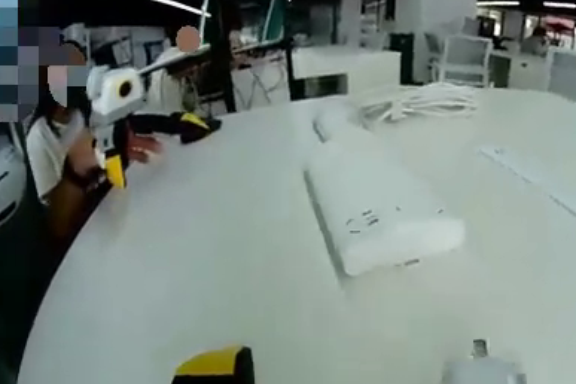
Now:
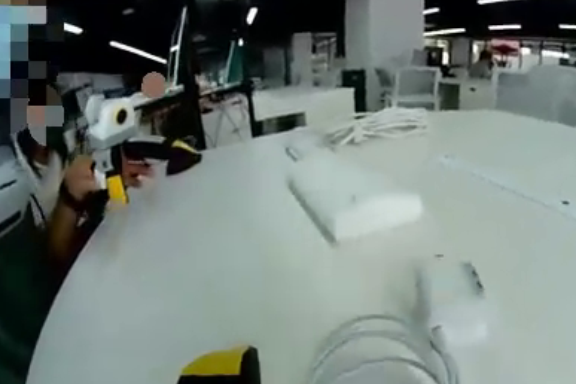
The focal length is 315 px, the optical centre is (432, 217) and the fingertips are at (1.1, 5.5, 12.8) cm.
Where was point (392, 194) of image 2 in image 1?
[427, 217]
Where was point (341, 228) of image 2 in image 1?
[356, 261]
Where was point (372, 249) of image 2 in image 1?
[397, 284]
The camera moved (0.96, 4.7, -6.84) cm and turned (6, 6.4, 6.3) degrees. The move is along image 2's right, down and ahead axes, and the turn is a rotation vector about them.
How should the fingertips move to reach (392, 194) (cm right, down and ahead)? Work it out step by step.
Same point in image 1: (427, 217)
Lens distortion: small
Without the rotation = (427, 217) rotated by (-6, -6.4, -6.3) degrees = (393, 253)
Disparity in y = 253 - 194 = 59 px
Pixels from centre = 253 - 217 = 36 px
Depth = (focal length * move down - pixels from centre * move ahead) / disparity = (315 * 4.7 - 36 * (-6.84)) / 59 = (1480.5 - (-246.24)) / 59 = 1726.74 / 59 = 29.3 cm
Right of the camera = (x - centre x) * depth / focal length = (392 - 432) * 29.3 / 315 = -3.7 cm
Down from the camera = (y - centre y) * depth / focal length = (194 - 217) * 29.3 / 315 = -2.1 cm
From the fingertips = (right, down, depth) - fingertips = (-3.7, -2.1, 29.3) - (1.1, 5.5, 12.8) = (-4.8, -7.6, 16.5) cm
Between the fingers? no
